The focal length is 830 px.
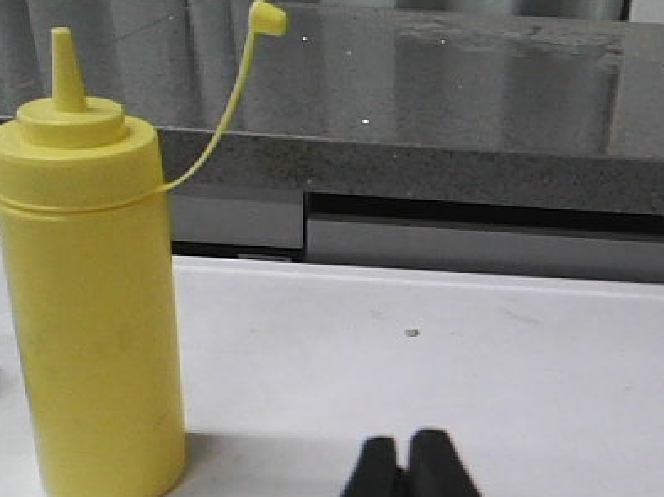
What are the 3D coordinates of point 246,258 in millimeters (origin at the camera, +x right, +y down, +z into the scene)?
(-62, 8, 618)

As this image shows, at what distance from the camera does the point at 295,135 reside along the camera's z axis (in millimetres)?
562

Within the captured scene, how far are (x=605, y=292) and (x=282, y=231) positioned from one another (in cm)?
23.4

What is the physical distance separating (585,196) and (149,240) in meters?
0.328

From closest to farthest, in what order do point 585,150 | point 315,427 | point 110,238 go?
point 110,238 → point 315,427 → point 585,150

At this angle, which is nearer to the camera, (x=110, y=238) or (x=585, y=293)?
(x=110, y=238)

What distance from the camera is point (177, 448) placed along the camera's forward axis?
1.247 feet

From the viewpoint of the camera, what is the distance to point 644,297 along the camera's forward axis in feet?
1.827

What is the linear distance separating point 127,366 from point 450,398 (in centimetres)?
18.6

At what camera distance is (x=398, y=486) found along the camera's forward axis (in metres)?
0.095

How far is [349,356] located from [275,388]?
0.053m

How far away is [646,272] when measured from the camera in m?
0.582

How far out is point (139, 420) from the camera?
1.156 feet

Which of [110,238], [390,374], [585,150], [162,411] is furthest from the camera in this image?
[585,150]

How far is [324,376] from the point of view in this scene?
0.468 metres

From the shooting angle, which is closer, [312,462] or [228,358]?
[312,462]

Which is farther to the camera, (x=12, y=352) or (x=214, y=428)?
(x=12, y=352)

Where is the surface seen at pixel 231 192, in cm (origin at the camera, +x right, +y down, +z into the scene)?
(-7.0, -3.9, 59.8)

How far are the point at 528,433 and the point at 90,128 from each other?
0.844 ft

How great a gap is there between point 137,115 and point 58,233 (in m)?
0.305

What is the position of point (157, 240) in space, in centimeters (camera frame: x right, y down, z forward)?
(-6.8, -0.3, 33.2)

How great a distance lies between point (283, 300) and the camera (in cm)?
55.2

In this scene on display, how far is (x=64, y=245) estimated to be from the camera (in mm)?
312
